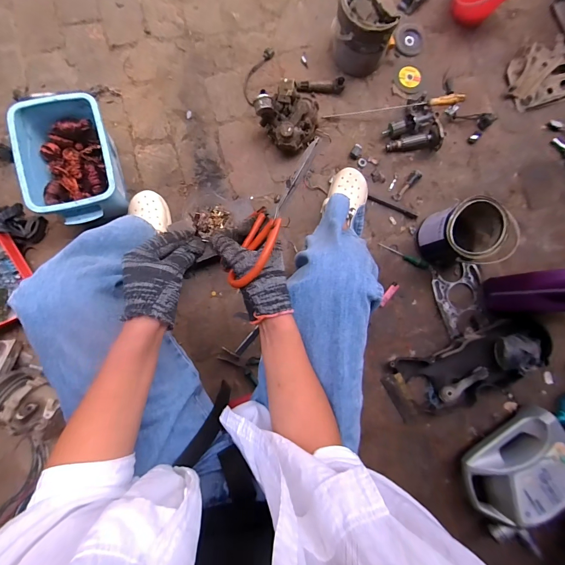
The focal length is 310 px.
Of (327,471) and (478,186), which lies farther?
(478,186)

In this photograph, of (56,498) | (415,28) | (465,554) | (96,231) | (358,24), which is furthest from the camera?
(415,28)

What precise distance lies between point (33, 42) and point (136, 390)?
104.9cm

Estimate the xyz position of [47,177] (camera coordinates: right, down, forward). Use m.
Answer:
(-0.556, -0.249, 0.724)

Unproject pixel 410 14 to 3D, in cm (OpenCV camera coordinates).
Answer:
(37.1, -77.5, 88.4)

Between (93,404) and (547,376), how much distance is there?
105.8cm

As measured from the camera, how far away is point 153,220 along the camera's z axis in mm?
767

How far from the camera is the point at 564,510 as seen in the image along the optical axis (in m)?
0.774

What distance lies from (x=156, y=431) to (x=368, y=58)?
988 millimetres

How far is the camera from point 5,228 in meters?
0.739

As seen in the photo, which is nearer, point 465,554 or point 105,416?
point 465,554

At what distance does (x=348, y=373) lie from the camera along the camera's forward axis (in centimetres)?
41.1

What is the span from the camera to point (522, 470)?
74.5cm

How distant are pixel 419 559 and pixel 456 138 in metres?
0.961

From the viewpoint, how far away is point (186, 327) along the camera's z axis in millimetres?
818

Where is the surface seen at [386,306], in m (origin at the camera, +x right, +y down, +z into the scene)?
(0.283, 0.067, 0.834)

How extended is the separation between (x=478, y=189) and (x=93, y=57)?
1.139 metres

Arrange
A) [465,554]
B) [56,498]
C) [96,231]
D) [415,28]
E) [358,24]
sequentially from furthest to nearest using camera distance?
[415,28], [358,24], [96,231], [56,498], [465,554]

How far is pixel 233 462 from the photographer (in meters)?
0.419

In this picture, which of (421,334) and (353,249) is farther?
(421,334)

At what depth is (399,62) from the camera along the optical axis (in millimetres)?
864

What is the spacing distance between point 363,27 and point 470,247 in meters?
0.611

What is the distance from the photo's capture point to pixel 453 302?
32.95 inches
